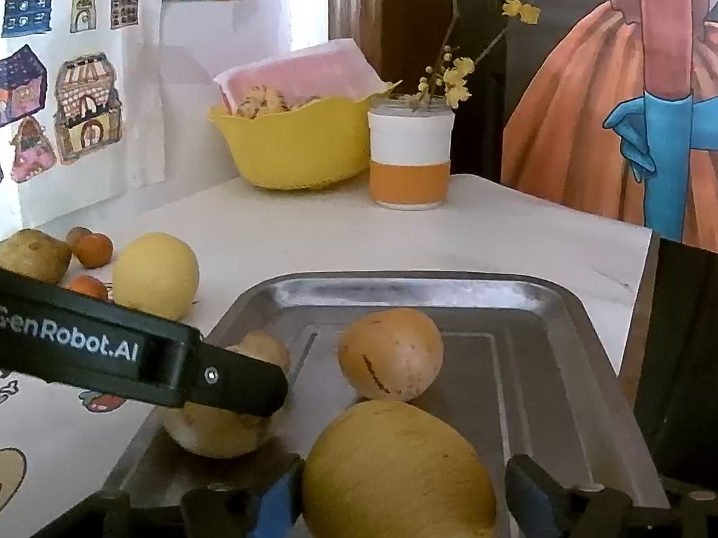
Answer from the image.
In terms of depth, which comes first from the camera: the small orange located at (94,251) or the orange-and-white cup?
A) the orange-and-white cup B) the small orange
Answer: B
What would you say the width of the orange-and-white cup is?
A) 77 millimetres B) 41 millimetres C) 22 millimetres
Answer: A
